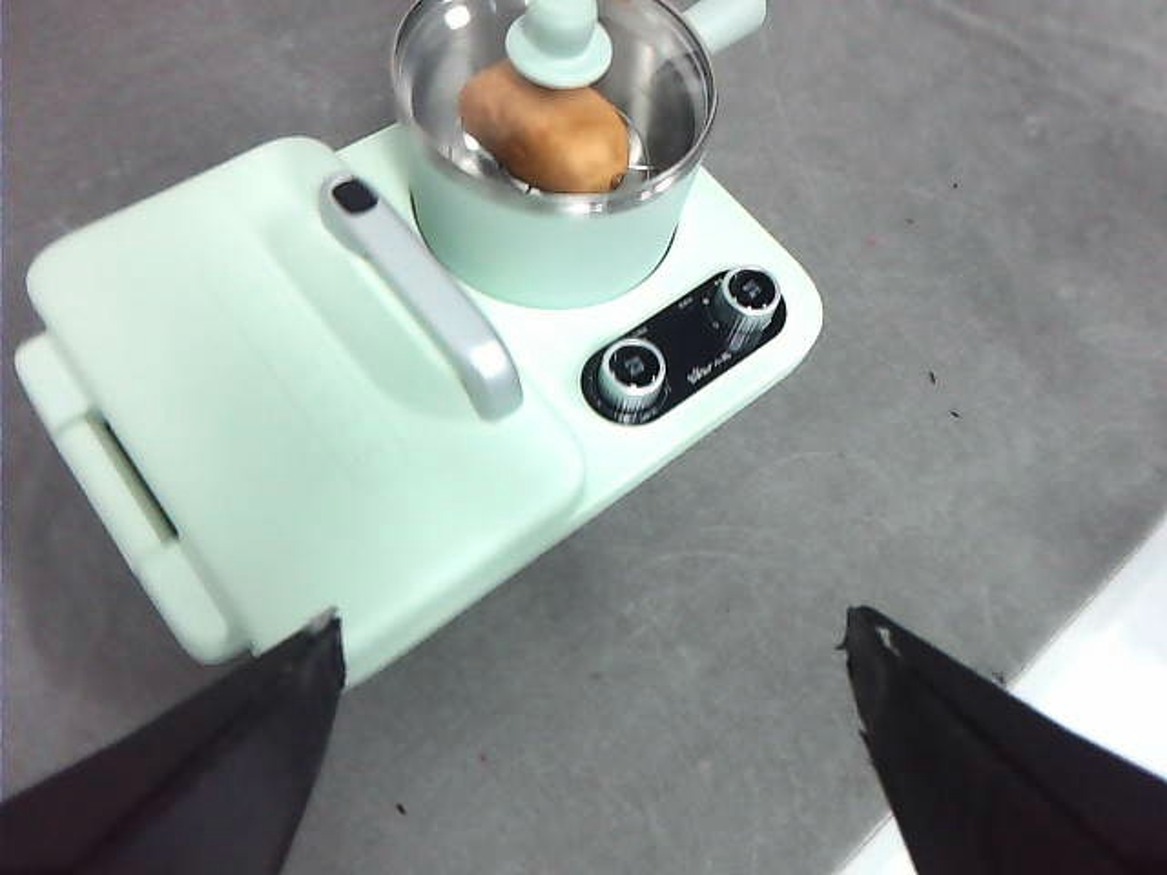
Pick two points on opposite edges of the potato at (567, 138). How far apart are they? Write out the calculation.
Physical size ≈ 8.9 cm
Opposite edges: (459, 104), (627, 158)
Size in the image = √((627 − 459)² + (158 − 104)²) = 176 px
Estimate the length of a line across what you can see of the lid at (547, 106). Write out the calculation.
Physical size ≈ 15.1 cm
Opposite edges: (398, 106), (713, 106)
Size in the image = 713 − 398 = 315 px
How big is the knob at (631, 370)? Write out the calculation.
Physical size ≈ 3.7 cm
Opposite edges: (631, 339), (631, 411)
Size in the image = 411 − 339 = 72 px
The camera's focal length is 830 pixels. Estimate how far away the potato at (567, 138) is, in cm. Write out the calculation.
Distance from the camera = focal length × physical size / size in the image = 830 × 8.9 / 176 = 42.0 cm
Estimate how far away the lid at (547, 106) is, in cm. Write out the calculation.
Distance from the camera = focal length × physical size / size in the image = 830 × 15.1 / 315 = 39.8 cm
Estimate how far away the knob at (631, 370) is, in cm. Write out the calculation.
Distance from the camera = focal length × physical size / size in the image = 830 × 3.7 / 72 = 42.7 cm
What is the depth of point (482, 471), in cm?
37.5
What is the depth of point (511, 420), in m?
0.39
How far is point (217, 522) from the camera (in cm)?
35.4
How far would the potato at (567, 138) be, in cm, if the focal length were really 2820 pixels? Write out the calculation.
Distance from the camera = focal length × physical size / size in the image = 2820 × 8.9 / 176 = 142.6 cm
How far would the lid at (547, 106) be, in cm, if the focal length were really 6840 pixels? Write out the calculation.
Distance from the camera = focal length × physical size / size in the image = 6840 × 15.1 / 315 = 327.9 cm
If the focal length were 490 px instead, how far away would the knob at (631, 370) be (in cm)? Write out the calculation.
Distance from the camera = focal length × physical size / size in the image = 490 × 3.7 / 72 = 25.2 cm
